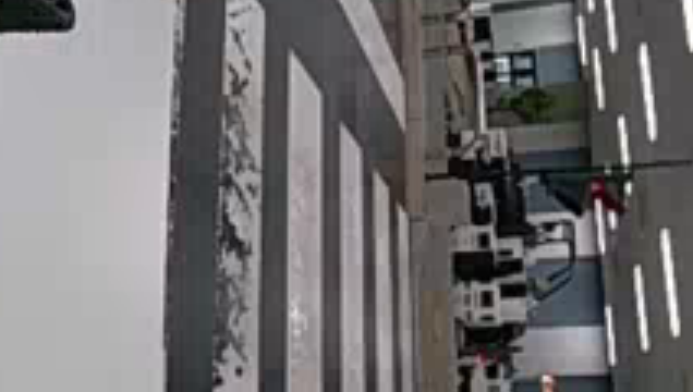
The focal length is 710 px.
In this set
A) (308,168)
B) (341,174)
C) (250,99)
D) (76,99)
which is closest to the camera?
(76,99)

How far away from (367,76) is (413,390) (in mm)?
2777

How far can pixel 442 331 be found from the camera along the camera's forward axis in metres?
7.384

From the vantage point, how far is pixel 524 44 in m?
14.582

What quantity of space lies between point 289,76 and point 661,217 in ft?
21.497

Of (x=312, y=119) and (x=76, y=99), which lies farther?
(x=312, y=119)

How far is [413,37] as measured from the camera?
705.2 centimetres

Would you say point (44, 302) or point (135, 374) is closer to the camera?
point (44, 302)

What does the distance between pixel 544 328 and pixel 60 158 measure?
1449.7 cm

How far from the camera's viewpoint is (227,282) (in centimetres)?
255.0

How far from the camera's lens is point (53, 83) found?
1.604 feet

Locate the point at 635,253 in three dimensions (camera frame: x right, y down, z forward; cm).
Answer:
(430.3, 86.0, 1055.2)

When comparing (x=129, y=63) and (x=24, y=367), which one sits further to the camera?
(x=129, y=63)

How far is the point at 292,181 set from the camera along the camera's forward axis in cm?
338.0

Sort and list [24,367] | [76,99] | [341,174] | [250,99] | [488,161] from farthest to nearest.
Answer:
[488,161] > [341,174] > [250,99] > [76,99] > [24,367]

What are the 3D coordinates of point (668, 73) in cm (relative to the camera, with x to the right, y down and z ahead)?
(345.8, -131.2, 771.4)

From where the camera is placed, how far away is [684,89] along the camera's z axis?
23.243 feet

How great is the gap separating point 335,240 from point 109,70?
350.5cm

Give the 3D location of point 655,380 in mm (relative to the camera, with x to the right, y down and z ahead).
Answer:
(4227, 2536, 9594)

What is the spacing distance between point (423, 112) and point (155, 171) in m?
6.587

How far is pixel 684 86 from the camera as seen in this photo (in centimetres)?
708.1

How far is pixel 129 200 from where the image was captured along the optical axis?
56.5 cm

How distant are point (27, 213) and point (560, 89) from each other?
1466.4 centimetres
